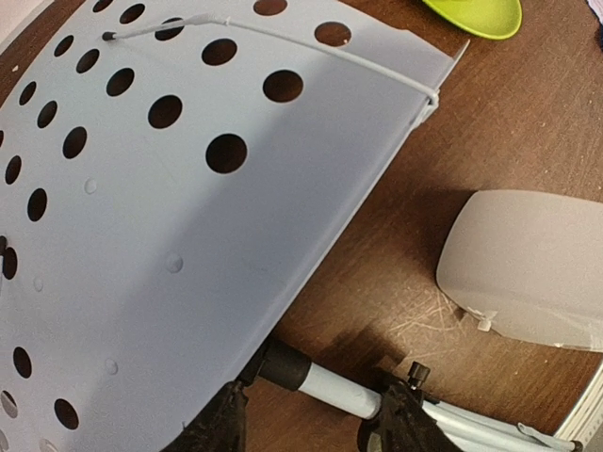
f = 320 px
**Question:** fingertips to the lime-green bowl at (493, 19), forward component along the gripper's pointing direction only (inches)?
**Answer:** approx. 9.0 in

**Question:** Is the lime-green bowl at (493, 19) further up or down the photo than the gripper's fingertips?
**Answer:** up

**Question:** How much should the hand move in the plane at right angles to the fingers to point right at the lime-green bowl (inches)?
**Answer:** right by 6.8 in / up by 7.3 in

